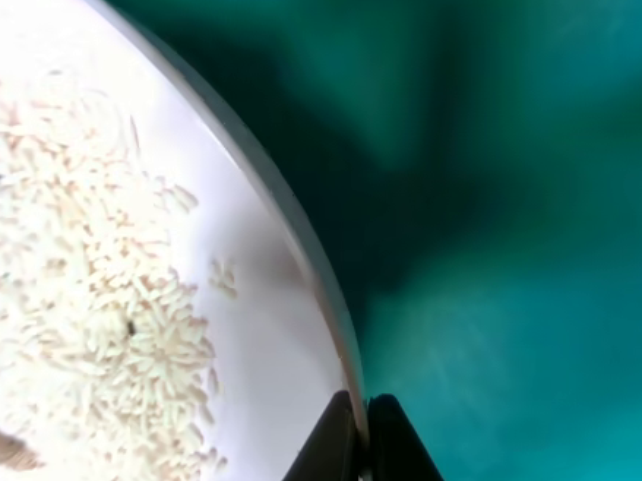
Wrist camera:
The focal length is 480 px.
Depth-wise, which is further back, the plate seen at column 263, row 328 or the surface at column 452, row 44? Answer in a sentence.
That would be the plate seen at column 263, row 328.
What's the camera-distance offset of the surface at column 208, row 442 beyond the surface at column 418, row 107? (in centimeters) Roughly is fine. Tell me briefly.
About 4cm further away.
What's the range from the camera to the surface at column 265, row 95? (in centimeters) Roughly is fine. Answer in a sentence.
It's roughly 11cm from the lens.
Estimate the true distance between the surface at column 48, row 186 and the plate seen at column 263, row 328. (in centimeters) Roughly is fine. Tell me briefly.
About 6cm.
